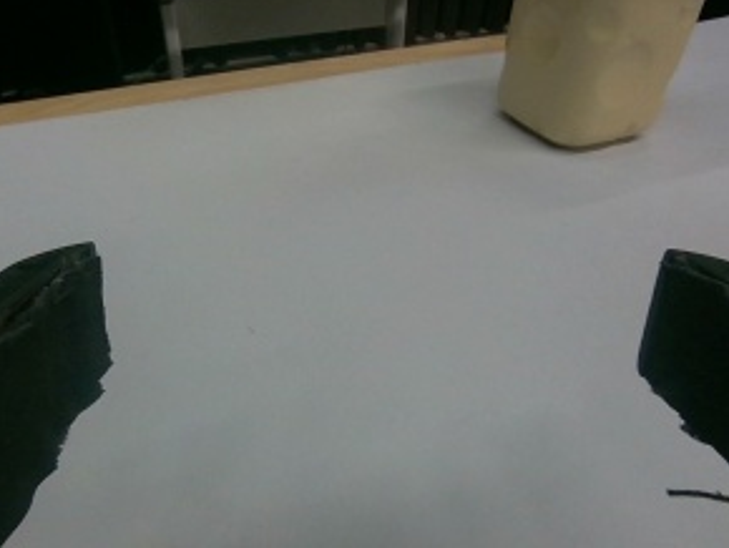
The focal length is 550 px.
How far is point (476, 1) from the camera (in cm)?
199.9
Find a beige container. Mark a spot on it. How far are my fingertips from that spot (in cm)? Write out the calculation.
Where the fingertips would meet: at (368, 283), depth ≈ 11.4 cm
Beige container: at (609, 6), depth ≈ 28.6 cm
Ahead = object depth − fingertip depth = 28.6 − 11.4 = 17.2 cm
Right of the fingertips ≈ 14.3 cm
Down from the fingertips ≈ -13.5 cm
Total distance = √(ahead² + right² + down²) = √(17.2² + 14.3² + (-13.5)²) = 26.1 cm
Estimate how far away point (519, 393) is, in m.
0.20
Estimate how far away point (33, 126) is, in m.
0.37
